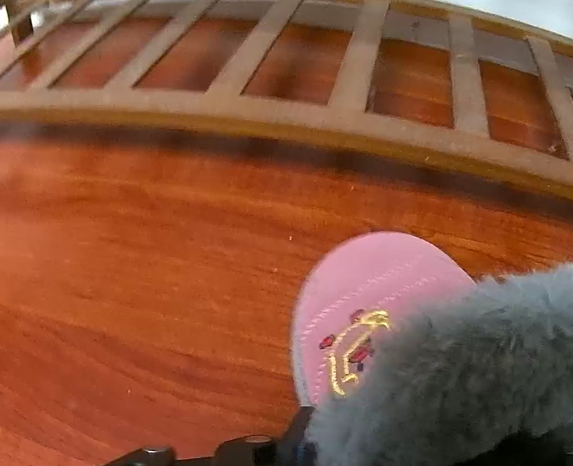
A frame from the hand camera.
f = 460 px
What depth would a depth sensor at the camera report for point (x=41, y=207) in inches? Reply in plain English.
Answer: Depth: 10.7in.
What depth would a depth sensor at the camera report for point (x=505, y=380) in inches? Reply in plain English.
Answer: Depth: 3.2in.
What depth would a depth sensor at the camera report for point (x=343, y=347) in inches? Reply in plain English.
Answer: Depth: 6.1in.
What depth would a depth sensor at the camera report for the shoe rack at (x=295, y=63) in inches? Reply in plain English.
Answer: Depth: 14.8in.
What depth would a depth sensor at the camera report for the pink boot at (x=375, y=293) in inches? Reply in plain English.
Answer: Depth: 6.7in.
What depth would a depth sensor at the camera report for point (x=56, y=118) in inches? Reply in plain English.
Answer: Depth: 10.1in.
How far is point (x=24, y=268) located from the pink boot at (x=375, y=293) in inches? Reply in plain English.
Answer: Just about 7.8in.
